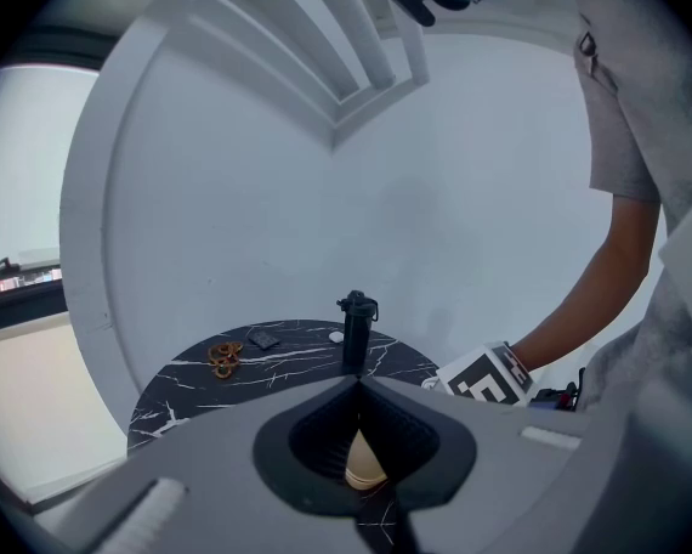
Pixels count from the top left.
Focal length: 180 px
Need to know the nearer one: the black bottle @ (355, 332) or point (322, 243).
Answer:
The black bottle @ (355, 332).
Need depth of point (318, 266) from the camera. Roughly is fine. Write numbers in words.
Answer:
One hundred three centimetres.
How far is point (525, 278) from me, looking through this camera? Roughly is fine. Write numbers in words.
Answer:
Sixty-one centimetres.
How far away does point (250, 140) sit from the point where this was shot? Roughly is fine. Write numbers in words.
Answer:
Fifty-three centimetres.
Could you check which is nearer to the camera, point (282, 337) or point (311, 147)?
Answer:
Point (282, 337).
